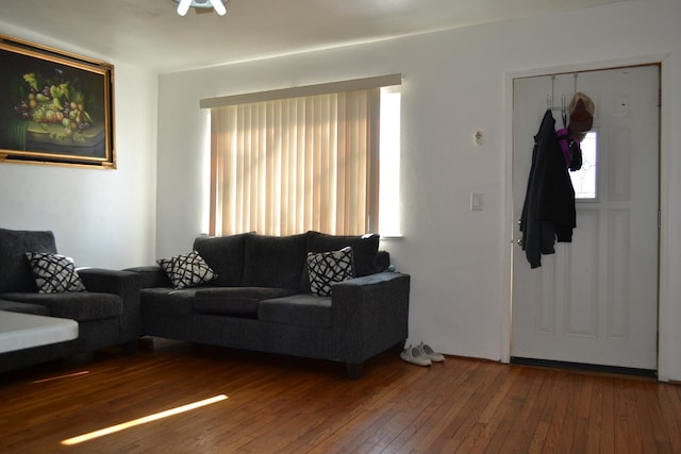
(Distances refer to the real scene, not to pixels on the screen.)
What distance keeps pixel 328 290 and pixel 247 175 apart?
5.01 feet

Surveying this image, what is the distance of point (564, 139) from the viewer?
3709 mm

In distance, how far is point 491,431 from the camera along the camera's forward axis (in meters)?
2.63

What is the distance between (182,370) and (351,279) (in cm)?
127

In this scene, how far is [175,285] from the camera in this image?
440 cm

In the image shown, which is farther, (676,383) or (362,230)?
(362,230)

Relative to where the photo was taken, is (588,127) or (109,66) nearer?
(588,127)

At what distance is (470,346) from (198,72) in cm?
347

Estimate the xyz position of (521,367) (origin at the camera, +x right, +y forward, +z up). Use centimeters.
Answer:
(124, 382, -96)

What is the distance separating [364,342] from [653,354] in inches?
71.9

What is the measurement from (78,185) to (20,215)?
0.55 m

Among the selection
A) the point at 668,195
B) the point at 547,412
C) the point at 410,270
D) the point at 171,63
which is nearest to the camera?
the point at 547,412

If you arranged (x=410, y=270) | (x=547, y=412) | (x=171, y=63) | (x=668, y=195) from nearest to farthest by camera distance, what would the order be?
(x=547, y=412) → (x=668, y=195) → (x=410, y=270) → (x=171, y=63)

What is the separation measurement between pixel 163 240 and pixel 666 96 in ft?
14.2

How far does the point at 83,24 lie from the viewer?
4.13 metres

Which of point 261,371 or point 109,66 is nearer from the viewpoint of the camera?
point 261,371

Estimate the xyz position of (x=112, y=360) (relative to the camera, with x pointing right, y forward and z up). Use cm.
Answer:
(-159, 392, -94)

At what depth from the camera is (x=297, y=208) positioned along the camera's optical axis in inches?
185

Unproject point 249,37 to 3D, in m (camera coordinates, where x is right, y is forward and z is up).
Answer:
(-0.70, 4.34, 1.47)

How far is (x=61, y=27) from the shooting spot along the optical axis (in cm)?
419

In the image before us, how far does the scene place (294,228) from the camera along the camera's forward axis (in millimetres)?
4723

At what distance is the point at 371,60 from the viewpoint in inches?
174

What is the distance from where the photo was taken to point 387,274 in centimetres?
400
